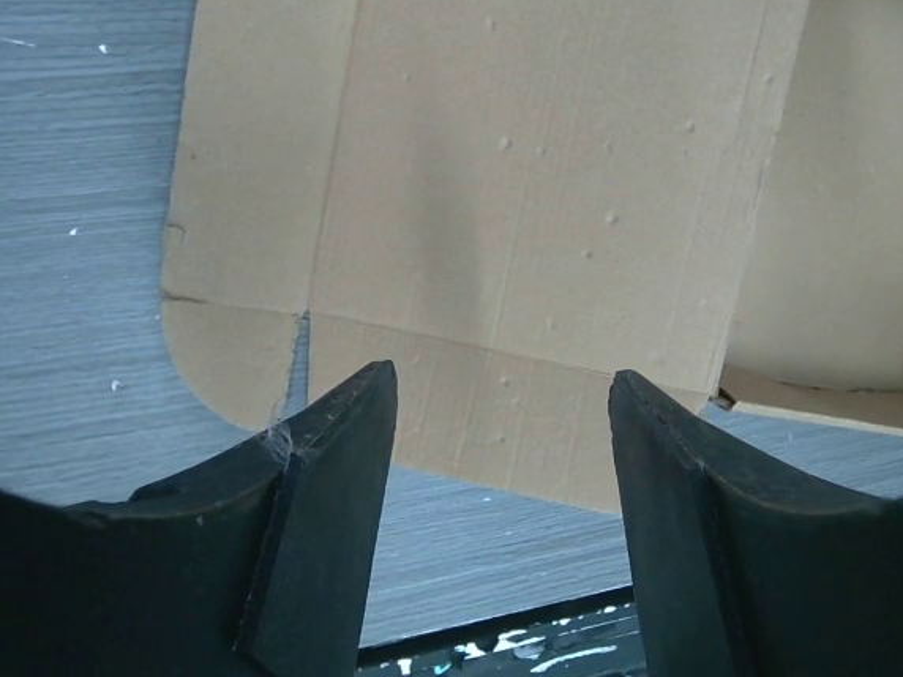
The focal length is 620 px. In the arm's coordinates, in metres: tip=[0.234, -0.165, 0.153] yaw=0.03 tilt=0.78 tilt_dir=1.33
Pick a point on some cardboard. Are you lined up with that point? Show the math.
Cardboard: at (475, 144)
Going straight down, the gripper lands at: (429, 304)
Error right in the picture ~ 0.020 m
Error up in the picture ~ 0.065 m
Picture right, in the arm's axes = (cos(yaw), sin(yaw)) = (cos(0.03), sin(0.03)) = (1.000, 0.030)
Picture up, in the arm's axes = (-sin(yaw), cos(yaw)) = (-0.030, 1.000)
Move = error right * picture right + error up * picture up = 0.020 * (1.000, 0.030) + 0.065 * (-0.030, 1.000) = (0.018, 0.066) m
New position = tip + move = (0.234, -0.165) + (0.018, 0.066) = (0.252, -0.099) m
Distance to move = sqrt(0.018**2 + 0.066**2) = 0.068 m
Lined up (within 0.02 m)? 0.068 >= 0.02, so no
